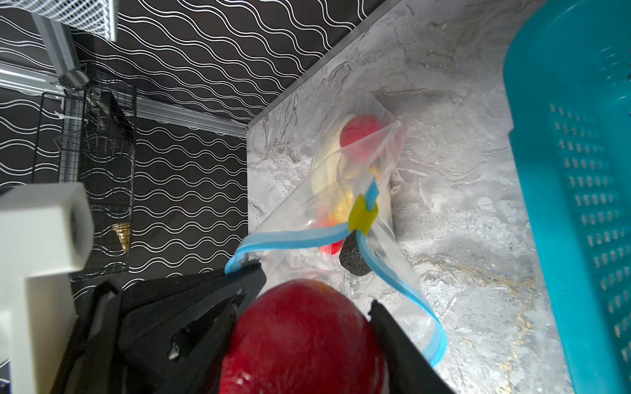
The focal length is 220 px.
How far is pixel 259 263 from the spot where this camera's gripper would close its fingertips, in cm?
7.2

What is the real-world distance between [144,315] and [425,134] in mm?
309

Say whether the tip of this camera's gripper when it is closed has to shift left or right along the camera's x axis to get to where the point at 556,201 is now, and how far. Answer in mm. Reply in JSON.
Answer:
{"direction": "right", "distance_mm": 136}

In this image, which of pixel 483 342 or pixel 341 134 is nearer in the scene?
pixel 483 342

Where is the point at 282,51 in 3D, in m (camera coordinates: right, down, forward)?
(-0.045, -0.267, 0.448)

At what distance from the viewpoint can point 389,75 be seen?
0.31 m

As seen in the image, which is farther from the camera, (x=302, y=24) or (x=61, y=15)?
(x=302, y=24)

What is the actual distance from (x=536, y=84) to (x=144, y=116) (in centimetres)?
73.5

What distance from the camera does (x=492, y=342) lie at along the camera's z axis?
21.4cm

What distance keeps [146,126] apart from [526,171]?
0.74 m

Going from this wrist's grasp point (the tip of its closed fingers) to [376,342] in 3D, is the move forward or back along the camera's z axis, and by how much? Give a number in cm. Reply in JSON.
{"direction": "back", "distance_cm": 2.3}

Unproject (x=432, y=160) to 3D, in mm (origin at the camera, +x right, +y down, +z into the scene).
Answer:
(153, -35, 264)

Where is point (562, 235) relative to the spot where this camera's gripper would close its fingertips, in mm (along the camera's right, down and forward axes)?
(136, -28, 21)

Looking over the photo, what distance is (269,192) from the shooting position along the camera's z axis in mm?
560

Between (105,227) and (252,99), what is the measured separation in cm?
45.5

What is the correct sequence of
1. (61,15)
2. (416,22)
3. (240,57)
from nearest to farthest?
(61,15), (416,22), (240,57)

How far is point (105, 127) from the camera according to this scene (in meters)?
0.43

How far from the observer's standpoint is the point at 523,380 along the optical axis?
19.7 centimetres

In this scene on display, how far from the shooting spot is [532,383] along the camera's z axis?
0.19 m

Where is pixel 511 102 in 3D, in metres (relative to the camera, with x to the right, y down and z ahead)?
(0.125, -0.050, 0.133)

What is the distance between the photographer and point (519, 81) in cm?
13.0

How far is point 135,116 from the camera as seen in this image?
0.51m

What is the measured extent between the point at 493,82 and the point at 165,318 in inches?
13.04

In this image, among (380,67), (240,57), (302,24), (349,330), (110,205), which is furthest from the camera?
(110,205)

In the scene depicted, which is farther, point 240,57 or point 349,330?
point 240,57

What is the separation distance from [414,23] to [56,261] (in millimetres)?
392

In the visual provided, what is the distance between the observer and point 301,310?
7.6cm
